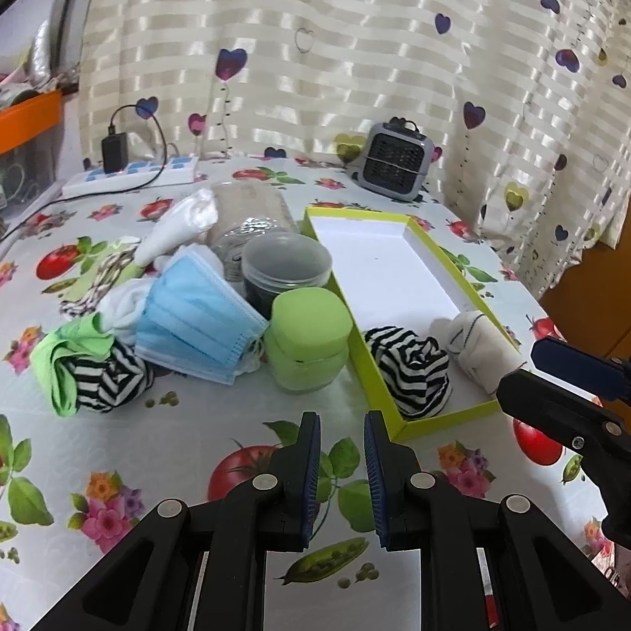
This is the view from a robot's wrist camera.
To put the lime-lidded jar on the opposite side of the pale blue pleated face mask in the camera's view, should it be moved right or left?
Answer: Left
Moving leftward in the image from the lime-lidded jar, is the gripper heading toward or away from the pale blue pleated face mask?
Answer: Toward
